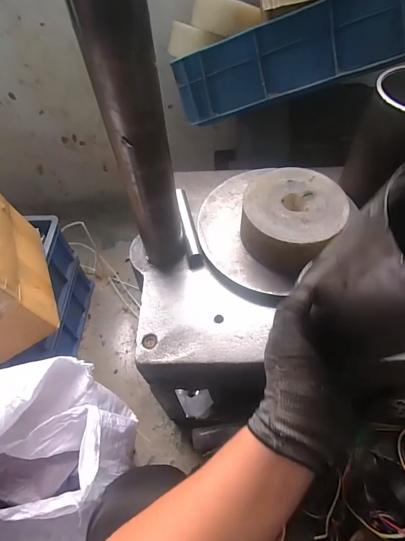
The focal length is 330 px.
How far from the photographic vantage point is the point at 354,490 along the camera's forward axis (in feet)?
2.097

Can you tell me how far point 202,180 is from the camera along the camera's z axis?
0.632m

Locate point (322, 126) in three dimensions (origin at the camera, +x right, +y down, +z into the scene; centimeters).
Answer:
(26.2, -31.3, 72.0)

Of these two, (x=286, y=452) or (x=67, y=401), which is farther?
(x=67, y=401)

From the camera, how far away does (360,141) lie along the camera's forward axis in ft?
1.742

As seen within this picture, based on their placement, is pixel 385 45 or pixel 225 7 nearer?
pixel 385 45

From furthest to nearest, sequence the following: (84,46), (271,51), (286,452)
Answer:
(271,51)
(84,46)
(286,452)

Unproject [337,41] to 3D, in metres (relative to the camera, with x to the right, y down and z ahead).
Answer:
(0.222, -0.375, 0.541)

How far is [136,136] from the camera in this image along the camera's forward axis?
34.3 cm

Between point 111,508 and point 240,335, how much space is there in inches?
9.78

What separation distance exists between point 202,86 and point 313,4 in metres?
0.215

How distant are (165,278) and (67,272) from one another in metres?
0.451

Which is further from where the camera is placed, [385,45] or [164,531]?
[385,45]

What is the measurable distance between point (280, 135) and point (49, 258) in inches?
23.65

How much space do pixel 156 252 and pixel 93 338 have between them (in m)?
0.538

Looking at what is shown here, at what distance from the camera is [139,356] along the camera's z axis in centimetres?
44.8

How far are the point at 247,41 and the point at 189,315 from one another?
0.473 m

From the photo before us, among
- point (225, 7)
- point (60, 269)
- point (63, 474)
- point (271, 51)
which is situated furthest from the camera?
point (60, 269)

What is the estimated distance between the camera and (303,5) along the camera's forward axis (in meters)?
0.538

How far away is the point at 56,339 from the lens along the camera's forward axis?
800mm

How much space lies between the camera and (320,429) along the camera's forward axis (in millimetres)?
256

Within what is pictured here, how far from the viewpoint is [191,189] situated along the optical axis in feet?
2.033

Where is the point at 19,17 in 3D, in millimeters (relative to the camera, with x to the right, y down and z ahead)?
(-423, -584, 762)
